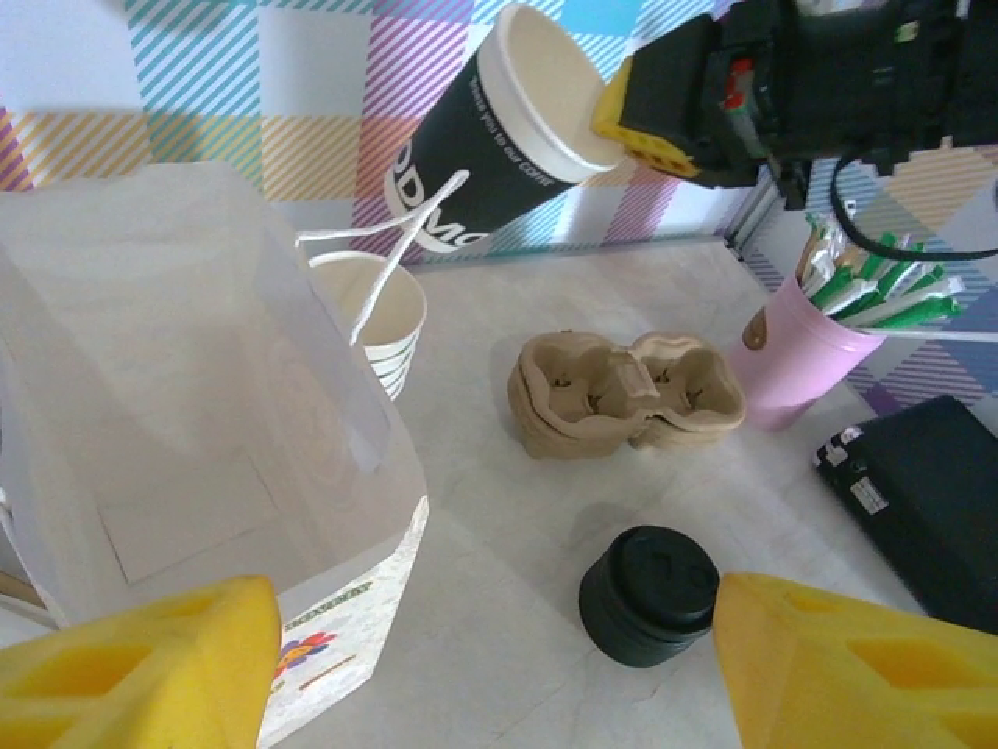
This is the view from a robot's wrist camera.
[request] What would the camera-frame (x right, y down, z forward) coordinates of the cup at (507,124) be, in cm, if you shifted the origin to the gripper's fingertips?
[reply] (0.7, -14.4, 17.1)
